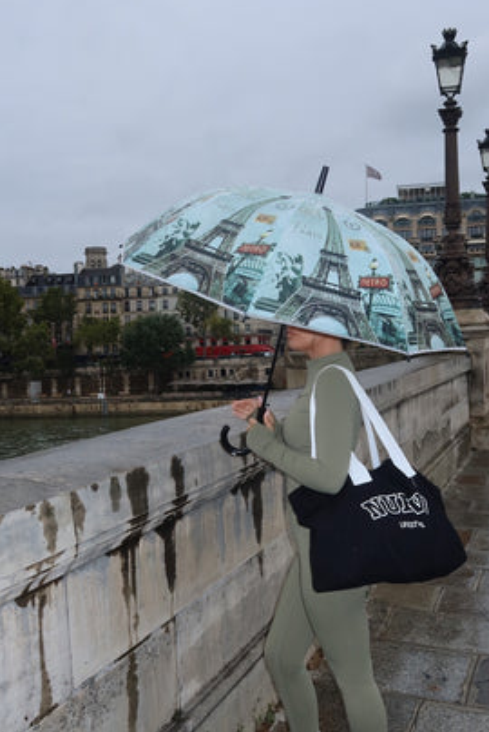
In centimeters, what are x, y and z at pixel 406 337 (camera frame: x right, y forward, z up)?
(51, 244, 9)

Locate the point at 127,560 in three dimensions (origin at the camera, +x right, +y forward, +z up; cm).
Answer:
(-34, 223, -56)

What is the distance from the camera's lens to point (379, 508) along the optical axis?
7.26 feet

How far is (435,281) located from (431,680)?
1.89 meters

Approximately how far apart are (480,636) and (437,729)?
3.55 ft

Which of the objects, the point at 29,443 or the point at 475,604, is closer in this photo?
the point at 475,604

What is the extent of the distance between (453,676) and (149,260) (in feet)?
8.12

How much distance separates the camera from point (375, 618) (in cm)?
434

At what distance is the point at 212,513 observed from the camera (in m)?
2.79

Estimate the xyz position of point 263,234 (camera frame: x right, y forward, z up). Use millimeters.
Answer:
(59, 2417, 400)

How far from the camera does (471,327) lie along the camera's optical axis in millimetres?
11534

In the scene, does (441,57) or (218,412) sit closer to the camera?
(218,412)

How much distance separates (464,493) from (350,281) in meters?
5.69

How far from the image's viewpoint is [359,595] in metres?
2.37

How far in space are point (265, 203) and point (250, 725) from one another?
2.02 meters

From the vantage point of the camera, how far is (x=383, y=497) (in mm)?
2231

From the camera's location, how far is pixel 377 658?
3.81m

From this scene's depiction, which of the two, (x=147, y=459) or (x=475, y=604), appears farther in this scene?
(x=475, y=604)

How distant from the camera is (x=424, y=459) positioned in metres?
6.88

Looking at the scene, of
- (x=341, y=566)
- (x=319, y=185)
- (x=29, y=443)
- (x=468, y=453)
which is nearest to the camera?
(x=341, y=566)

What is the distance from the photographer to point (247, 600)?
3.10 meters

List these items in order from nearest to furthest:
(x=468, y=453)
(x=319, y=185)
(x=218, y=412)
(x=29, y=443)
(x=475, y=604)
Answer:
(x=319, y=185), (x=218, y=412), (x=475, y=604), (x=468, y=453), (x=29, y=443)

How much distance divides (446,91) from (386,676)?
31.3 feet
